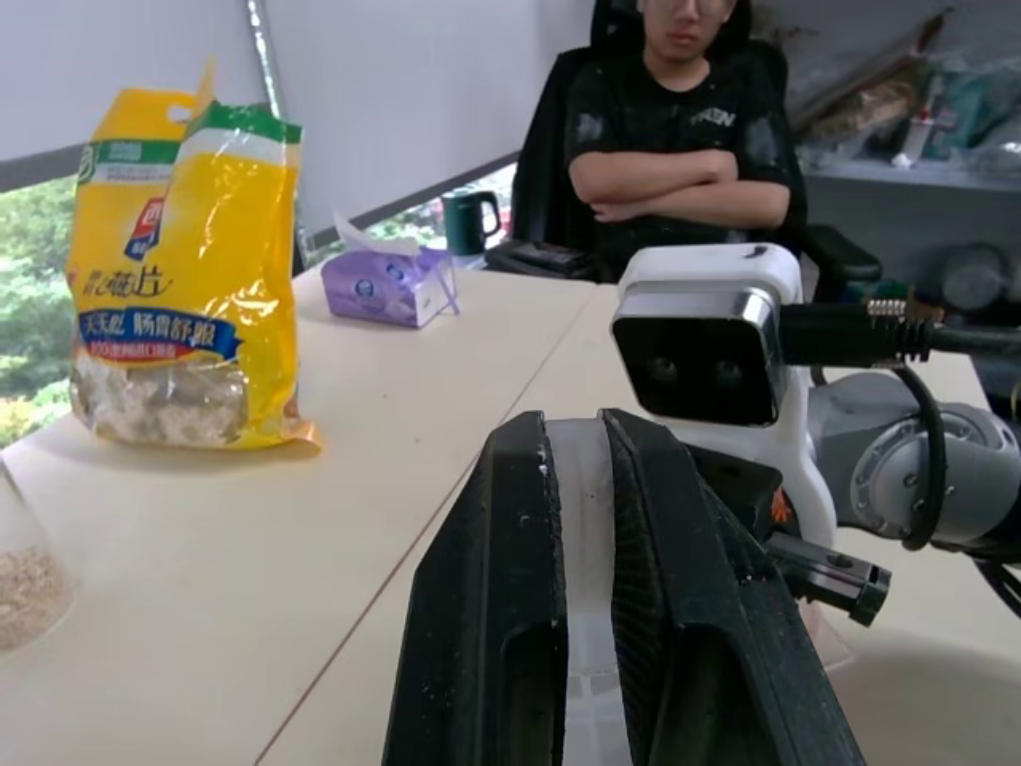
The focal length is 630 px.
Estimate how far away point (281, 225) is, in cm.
45.6
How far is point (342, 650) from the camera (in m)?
0.325
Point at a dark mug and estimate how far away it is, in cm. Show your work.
Location: (468, 222)
Opposite edges: (472, 192), (472, 256)
Apparent span = 256 - 192 = 64 px
Real span ≈ 14.7 cm
Depth = focal length · real span / apparent span = 630 · 14.7 / 64 = 144.7 cm
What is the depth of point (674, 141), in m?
1.077
